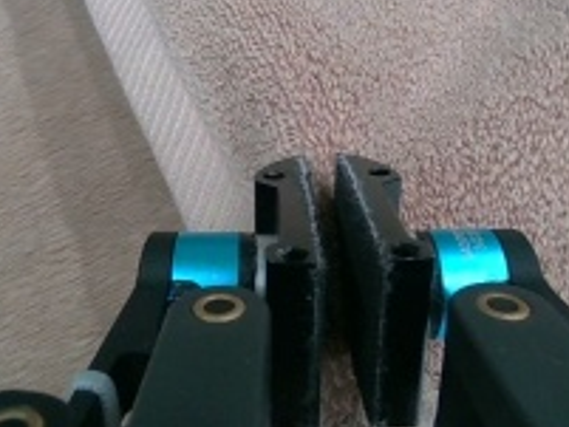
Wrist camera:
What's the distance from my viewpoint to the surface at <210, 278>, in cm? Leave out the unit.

8.3

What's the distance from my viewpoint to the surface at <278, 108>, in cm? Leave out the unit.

16.6

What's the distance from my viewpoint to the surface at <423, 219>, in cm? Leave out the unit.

14.9

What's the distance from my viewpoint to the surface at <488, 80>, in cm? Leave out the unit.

17.2

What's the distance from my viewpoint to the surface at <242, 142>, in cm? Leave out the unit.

16.3

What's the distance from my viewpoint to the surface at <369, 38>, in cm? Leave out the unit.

17.8

